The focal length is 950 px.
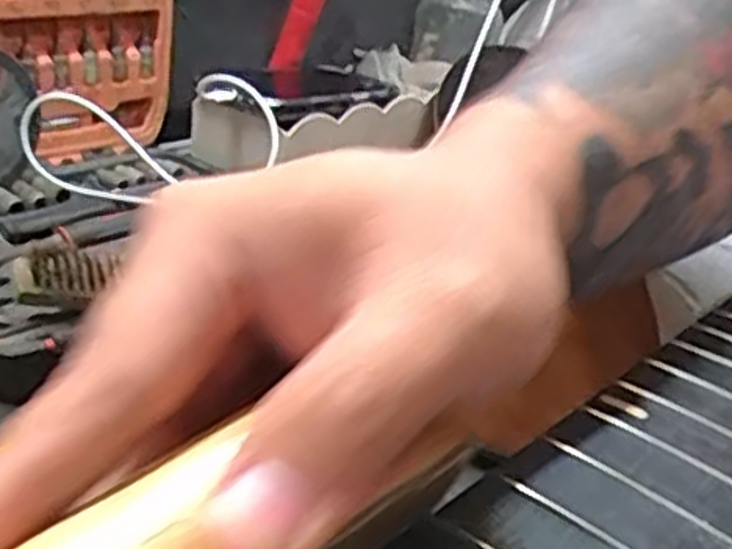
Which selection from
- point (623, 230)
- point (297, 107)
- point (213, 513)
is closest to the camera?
point (213, 513)

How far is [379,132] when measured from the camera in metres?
0.716

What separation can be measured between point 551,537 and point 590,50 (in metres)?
0.146

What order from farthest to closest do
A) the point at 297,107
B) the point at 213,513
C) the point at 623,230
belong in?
the point at 297,107 → the point at 623,230 → the point at 213,513

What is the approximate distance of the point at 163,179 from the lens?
2.026 feet

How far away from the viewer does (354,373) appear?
153mm

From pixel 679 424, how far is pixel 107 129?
47.5cm

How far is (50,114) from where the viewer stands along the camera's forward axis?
58.5cm

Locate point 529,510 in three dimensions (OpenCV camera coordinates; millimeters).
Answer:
(35, 51, 204)

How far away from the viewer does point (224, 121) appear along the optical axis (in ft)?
2.075

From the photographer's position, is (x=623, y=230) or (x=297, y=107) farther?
(x=297, y=107)

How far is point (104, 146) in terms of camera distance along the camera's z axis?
625 mm

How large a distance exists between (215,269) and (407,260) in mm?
35

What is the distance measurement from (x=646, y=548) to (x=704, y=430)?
0.169 ft

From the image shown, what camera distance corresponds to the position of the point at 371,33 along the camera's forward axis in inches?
33.10

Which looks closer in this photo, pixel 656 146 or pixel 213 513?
pixel 213 513

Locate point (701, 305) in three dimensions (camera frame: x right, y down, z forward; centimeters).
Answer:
(11.0, 1.2, 32.9)

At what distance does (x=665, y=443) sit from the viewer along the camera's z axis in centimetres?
23.8

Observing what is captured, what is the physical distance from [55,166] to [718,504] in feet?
1.584

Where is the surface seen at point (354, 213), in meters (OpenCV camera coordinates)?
(-0.003, -0.011, 0.180)

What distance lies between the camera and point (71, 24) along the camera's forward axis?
0.584 metres
